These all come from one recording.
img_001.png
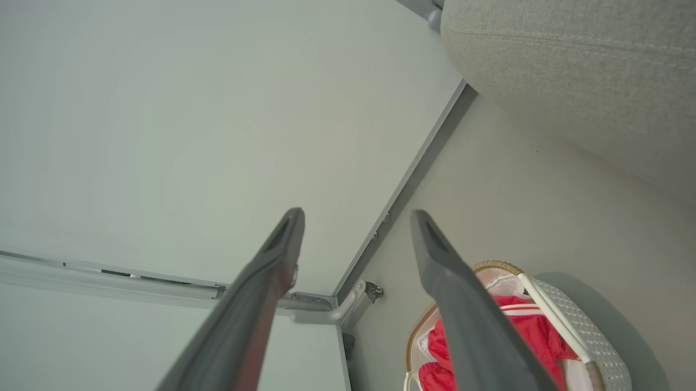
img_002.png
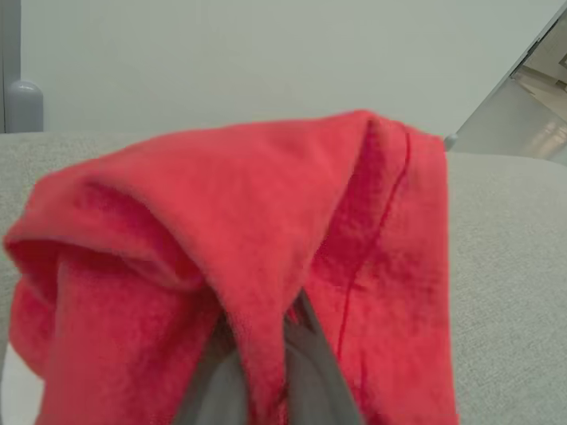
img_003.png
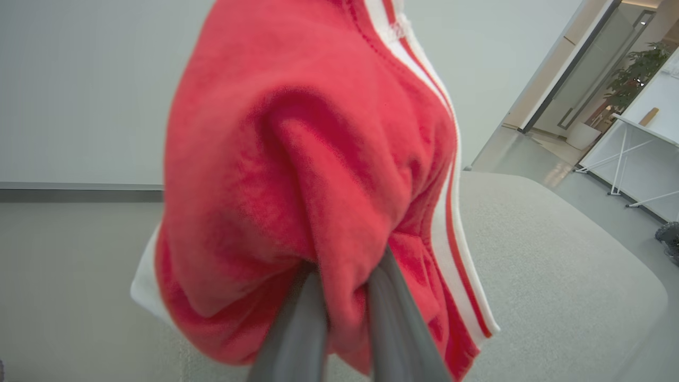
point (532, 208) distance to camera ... 627 mm.
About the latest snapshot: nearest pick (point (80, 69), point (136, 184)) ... Point (80, 69).
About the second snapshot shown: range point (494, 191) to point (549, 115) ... 3679 mm.
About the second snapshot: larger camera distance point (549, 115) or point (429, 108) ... Point (549, 115).
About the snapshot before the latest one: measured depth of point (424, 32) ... 727 mm.
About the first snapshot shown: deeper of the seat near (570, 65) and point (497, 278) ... Point (497, 278).
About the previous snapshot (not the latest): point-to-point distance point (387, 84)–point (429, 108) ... 181 mm.
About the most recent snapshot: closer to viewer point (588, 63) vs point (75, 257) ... Point (75, 257).
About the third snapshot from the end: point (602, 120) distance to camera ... 199 mm.
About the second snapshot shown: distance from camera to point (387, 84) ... 784 mm.
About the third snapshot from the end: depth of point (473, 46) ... 303 mm.
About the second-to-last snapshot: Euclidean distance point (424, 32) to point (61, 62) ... 594 mm.
